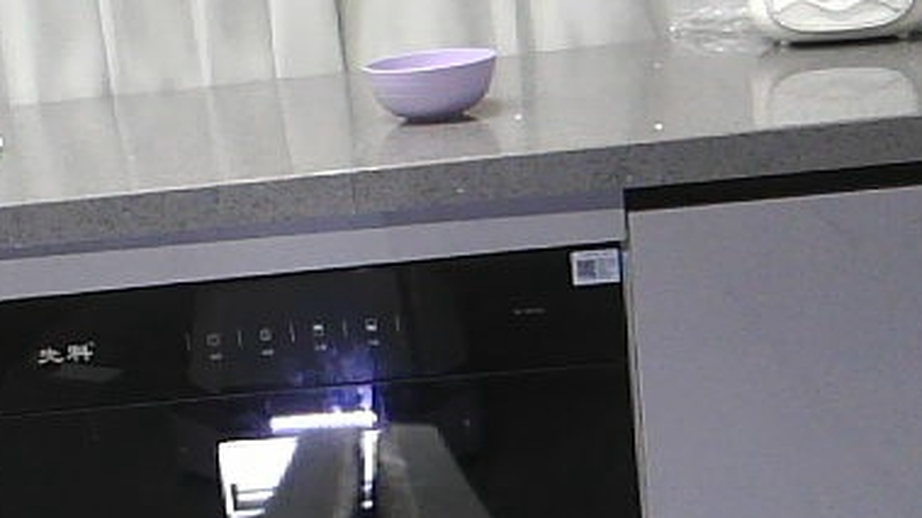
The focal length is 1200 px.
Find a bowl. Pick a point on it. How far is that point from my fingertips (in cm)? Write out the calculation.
Where the fingertips would meet: at (371, 515), depth ~ 12.0 cm
Bowl: at (429, 83), depth ~ 113.3 cm
Ahead = object depth - fingertip depth = 113.3 - 12.0 = 101.3 cm
Right of the fingertips ~ 5.5 cm
Down from the fingertips ~ -15.3 cm
Straight-line distance = sqrt(ahead**2 + right**2 + down**2) = sqrt(101.3**2 + 5.5**2 + (-15.3)**2) = 102.6 cm
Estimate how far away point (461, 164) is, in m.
0.962
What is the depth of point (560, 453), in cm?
100.4
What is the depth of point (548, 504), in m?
1.019
